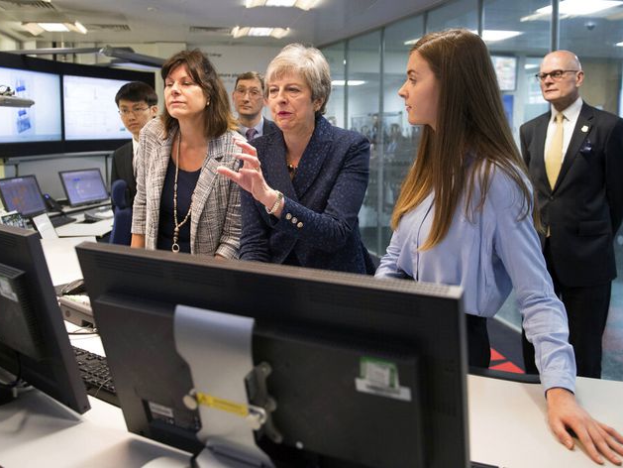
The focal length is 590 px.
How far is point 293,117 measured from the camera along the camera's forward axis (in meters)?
1.81

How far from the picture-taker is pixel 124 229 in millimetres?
2925

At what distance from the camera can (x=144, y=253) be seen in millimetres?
931

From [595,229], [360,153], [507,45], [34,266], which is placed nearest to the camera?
[34,266]

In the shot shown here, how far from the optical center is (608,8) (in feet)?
11.8

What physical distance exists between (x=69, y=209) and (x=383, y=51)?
4143mm

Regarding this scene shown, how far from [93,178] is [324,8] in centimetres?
318

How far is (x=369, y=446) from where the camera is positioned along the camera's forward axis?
772 millimetres

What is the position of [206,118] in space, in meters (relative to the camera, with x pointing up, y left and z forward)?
(0.43, 0.39, 2.18)

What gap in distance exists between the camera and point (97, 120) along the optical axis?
5.96m

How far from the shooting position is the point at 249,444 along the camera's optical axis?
0.86 m

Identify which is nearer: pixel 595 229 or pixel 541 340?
pixel 541 340

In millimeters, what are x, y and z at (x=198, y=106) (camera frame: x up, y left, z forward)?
(460, 408, 2136)

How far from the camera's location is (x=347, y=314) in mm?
756

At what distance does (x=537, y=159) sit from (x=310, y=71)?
5.68 feet

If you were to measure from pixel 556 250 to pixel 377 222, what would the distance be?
4635 millimetres

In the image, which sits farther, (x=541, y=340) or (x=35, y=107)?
(x=35, y=107)

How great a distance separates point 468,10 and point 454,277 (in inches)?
178

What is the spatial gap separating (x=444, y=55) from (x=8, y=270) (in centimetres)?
102

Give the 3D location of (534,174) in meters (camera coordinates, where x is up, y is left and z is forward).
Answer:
(0.32, -1.17, 3.06)

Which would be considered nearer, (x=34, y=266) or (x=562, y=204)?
(x=34, y=266)

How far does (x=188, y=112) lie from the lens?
2106mm

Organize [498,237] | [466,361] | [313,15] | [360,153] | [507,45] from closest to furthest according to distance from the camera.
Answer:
[466,361]
[498,237]
[360,153]
[507,45]
[313,15]
